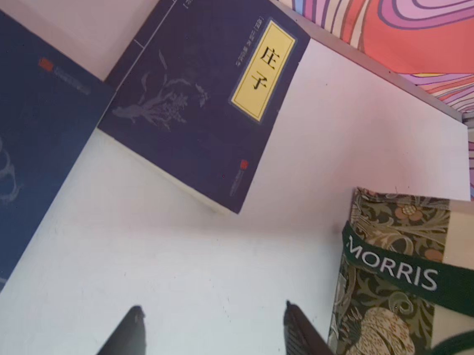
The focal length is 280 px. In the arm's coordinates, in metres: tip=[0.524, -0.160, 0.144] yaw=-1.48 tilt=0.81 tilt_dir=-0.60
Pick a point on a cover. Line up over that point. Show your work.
Cover: pixel (204, 71)
Going straight down, the gripper lands at: (114, 260)
Error right in the image ≈ 0.061 m
Error up in the image ≈ 0.138 m
Image right, in the arm's axes = (cos(yaw), sin(yaw)) = (cos(-1.48), sin(-1.48)) = (0.091, -0.996)
Image up, in the arm's axes = (-sin(yaw), cos(yaw)) = (0.996, 0.091)
Move = error right × image right + error up × image up = 0.061 × (0.091, -0.996) + 0.138 × (0.996, 0.091) = (0.143, -0.048) m
New position = tip + move = (0.524, -0.160) + (0.143, -0.048) = (0.667, -0.208) m
Length of the move = √(0.143² + (-0.048)²) = 0.151 m
Lined up before moving (within 0.02 m)? 0.151 ≥ 0.02, so no
